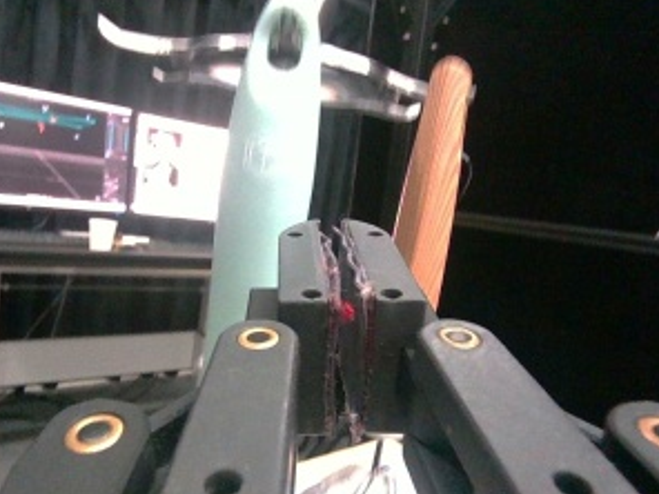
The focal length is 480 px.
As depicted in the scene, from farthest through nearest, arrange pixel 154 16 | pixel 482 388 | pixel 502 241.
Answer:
pixel 154 16 → pixel 502 241 → pixel 482 388

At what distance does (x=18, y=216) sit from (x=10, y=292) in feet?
1.333

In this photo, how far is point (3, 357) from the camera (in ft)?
4.715

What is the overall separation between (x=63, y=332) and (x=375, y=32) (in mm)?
1606

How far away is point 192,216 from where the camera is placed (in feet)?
5.728

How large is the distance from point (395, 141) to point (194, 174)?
0.719 metres

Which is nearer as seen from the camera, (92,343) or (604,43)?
(604,43)

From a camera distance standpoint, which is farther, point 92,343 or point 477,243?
point 92,343

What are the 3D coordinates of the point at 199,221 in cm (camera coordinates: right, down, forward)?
(-48.8, -9.5, 177.0)

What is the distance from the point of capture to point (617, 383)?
116.0 centimetres

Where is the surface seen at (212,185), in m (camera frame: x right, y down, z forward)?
(-0.440, -0.230, 1.785)

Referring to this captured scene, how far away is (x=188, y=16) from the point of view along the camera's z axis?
6.737 ft

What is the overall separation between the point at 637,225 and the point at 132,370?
1587 millimetres

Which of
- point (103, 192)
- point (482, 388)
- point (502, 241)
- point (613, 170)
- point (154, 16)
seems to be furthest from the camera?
point (154, 16)

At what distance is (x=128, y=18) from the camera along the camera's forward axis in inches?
74.80

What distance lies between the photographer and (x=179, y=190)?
1.701 meters

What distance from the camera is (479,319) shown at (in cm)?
144.2

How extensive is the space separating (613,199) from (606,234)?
88mm

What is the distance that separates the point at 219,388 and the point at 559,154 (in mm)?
1393

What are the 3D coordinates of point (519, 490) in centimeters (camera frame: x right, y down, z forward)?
(1.8, 2.4, 4.9)

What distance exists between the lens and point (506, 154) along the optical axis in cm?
141.0

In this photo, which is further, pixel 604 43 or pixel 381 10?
pixel 381 10

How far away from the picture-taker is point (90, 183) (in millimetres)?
1501
